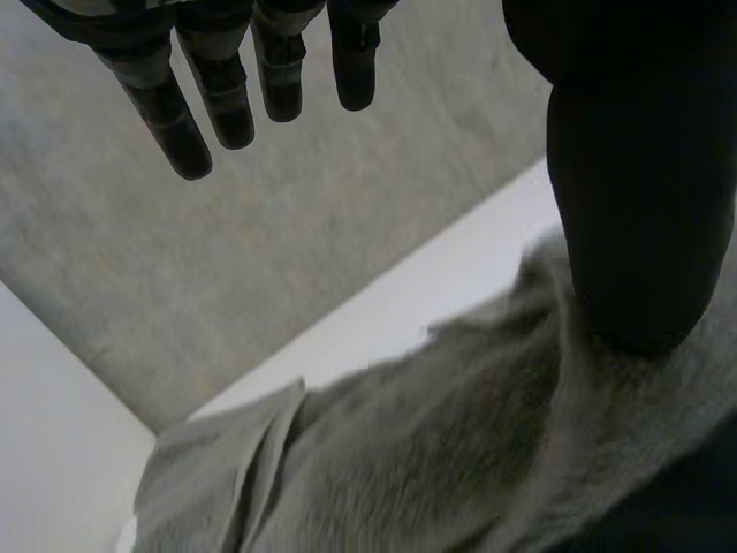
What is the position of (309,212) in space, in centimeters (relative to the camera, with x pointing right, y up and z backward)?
(-8.0, 8.9, -59.7)

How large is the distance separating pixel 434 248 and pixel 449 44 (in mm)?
270

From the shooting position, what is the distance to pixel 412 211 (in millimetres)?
629

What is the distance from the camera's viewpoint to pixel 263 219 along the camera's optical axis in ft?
1.920

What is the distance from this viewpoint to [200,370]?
1.986 ft

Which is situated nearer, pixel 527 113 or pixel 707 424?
pixel 707 424

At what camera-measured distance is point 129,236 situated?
55.3cm

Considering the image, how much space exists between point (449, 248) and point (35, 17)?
0.531 meters

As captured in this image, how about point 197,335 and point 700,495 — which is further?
point 197,335

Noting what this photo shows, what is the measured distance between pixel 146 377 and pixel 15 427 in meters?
0.186

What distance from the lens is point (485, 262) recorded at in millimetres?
467

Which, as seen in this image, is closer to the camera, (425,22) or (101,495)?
(101,495)

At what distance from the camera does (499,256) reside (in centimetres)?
45.9

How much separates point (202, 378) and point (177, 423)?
2.73 inches

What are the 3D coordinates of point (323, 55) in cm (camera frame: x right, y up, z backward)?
(-5.8, 28.1, -56.2)

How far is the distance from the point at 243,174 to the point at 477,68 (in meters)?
0.344

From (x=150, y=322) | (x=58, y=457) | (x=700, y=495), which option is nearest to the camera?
(x=700, y=495)

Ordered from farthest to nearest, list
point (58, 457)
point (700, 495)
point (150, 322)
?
point (150, 322) → point (58, 457) → point (700, 495)

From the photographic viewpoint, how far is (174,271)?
57.3 cm

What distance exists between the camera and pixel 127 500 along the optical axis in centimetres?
46.5

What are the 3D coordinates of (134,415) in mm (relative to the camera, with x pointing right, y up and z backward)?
(-308, -177, -587)

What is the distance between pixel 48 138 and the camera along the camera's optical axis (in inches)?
20.21

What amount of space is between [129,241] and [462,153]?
1.476 feet
